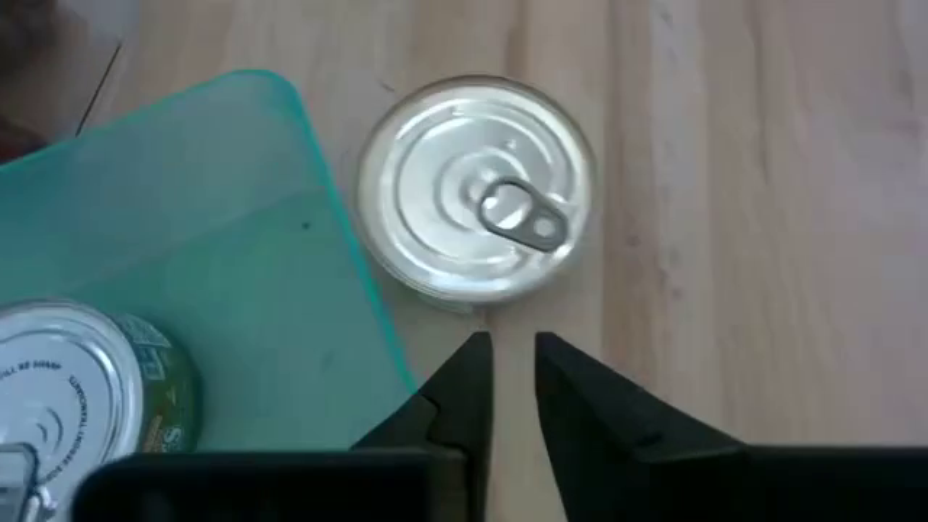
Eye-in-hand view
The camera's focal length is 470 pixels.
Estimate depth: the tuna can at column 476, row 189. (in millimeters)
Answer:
171mm.
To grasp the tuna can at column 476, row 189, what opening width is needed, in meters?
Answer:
0.086m.
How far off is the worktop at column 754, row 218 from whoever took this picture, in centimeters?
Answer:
20.5cm.
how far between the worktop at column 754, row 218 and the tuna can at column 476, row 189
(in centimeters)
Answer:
12.8cm.
